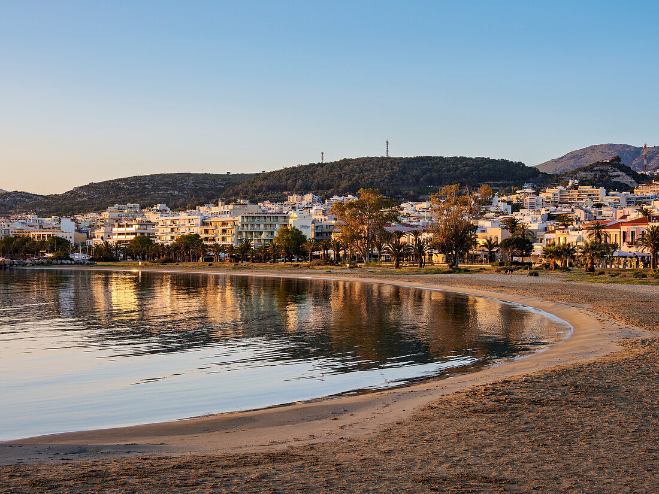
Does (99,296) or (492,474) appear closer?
(492,474)

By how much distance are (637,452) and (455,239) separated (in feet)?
235

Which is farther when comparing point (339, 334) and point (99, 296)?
point (99, 296)

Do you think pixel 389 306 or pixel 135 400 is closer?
pixel 135 400

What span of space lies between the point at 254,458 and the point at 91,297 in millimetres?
43228

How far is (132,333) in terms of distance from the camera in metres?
25.9

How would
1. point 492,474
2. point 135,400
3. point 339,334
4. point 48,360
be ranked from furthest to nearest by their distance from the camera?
point 339,334
point 48,360
point 135,400
point 492,474

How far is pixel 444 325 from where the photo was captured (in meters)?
27.8

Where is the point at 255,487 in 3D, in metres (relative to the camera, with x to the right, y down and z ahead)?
(-0.87, 2.82, 6.91)

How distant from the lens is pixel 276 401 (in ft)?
43.2

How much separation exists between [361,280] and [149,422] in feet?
193

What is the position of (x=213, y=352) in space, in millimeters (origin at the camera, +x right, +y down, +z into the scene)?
(-4047, 3681, 20562)

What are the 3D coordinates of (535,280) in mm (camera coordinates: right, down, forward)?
(19239, 3127, 54906)

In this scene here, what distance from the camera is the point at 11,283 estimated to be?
7044 centimetres

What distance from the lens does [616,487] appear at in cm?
667

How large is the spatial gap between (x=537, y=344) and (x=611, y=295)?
19.6 meters

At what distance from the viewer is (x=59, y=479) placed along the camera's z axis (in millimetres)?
7352

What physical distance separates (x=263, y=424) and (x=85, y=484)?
4.02 meters

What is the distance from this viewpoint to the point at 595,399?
11.2 meters

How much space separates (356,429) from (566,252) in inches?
2648

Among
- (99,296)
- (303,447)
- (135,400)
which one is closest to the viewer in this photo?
(303,447)

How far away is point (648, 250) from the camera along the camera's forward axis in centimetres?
7206

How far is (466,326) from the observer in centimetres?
2722
